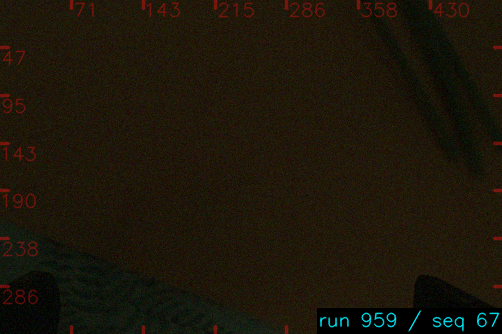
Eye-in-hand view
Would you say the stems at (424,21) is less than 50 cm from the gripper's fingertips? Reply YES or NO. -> YES
